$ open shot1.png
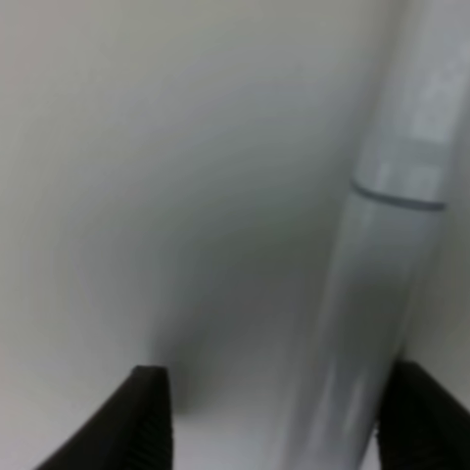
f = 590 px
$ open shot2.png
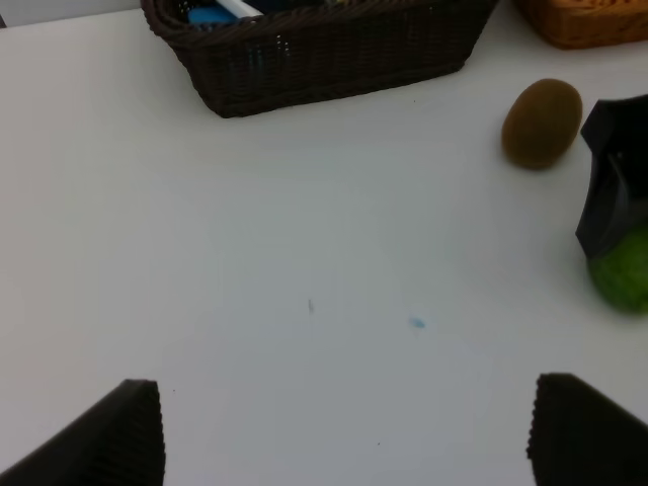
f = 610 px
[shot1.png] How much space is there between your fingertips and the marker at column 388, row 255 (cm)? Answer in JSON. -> {"value_cm": 3.8}
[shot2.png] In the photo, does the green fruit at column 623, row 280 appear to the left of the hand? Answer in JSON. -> {"value": false}
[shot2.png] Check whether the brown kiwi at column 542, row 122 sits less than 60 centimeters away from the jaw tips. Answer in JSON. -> {"value": true}
